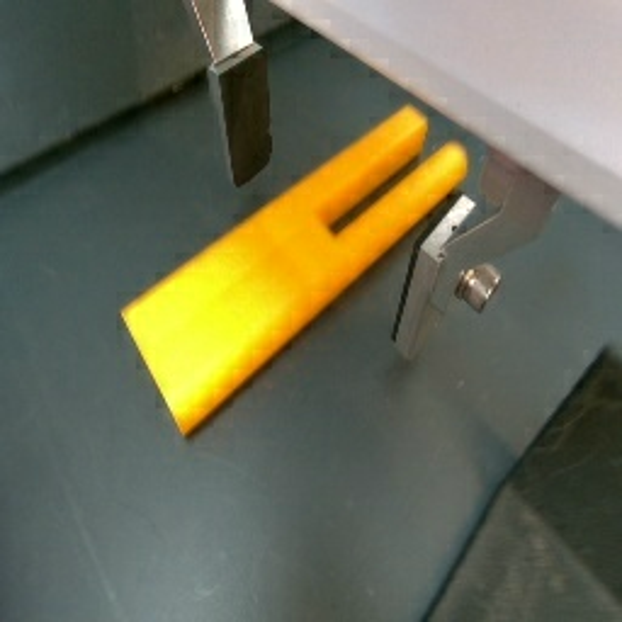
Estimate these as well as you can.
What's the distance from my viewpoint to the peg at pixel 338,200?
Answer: 16.0cm
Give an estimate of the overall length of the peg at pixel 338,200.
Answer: 14.8cm
